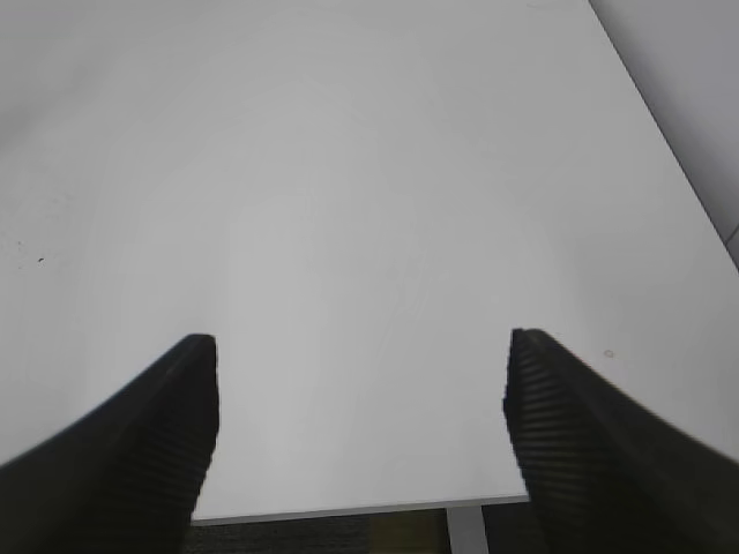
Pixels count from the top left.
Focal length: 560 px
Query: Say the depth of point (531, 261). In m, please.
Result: 0.417 m
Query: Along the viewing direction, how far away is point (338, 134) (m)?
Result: 0.497 m
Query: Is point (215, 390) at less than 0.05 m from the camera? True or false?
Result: False
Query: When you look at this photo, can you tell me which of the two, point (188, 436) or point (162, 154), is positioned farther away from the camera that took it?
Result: Point (162, 154)
